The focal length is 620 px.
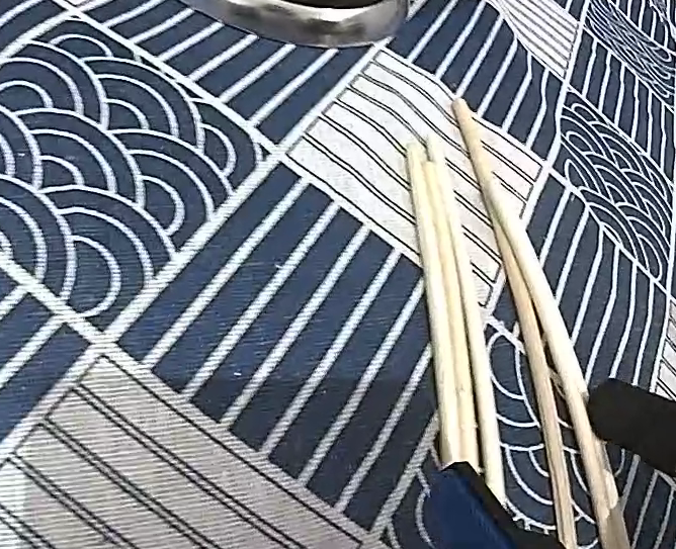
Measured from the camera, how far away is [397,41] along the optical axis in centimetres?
22.5

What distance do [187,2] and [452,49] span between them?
108 millimetres

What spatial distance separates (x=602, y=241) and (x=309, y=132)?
0.122 m

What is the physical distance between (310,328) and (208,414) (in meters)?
0.034

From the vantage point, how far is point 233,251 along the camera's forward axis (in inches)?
6.02

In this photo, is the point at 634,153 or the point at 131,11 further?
the point at 634,153

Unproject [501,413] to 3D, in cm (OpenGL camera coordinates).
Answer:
(4.7, -3.7, -16.7)

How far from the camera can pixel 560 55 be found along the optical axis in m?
0.282

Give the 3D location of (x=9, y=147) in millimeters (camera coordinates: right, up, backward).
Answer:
(-81, 33, -139)

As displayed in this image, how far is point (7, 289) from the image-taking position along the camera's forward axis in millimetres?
123

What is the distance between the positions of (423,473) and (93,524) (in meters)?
0.080

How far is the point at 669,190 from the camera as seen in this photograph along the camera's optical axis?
0.273 meters

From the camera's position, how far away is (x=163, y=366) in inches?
5.20

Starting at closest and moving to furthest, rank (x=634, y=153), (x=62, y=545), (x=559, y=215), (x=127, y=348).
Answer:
1. (x=62, y=545)
2. (x=127, y=348)
3. (x=559, y=215)
4. (x=634, y=153)

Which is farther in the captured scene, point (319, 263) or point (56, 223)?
point (319, 263)

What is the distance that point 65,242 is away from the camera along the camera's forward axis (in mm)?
134

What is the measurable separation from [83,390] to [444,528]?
7.9cm

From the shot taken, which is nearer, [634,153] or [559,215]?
[559,215]

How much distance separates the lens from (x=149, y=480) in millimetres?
120

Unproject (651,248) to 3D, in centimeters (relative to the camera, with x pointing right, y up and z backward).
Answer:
(13.5, 1.2, -24.2)

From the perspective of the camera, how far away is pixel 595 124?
0.869 ft

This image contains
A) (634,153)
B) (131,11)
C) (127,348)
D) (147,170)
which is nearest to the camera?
(127,348)
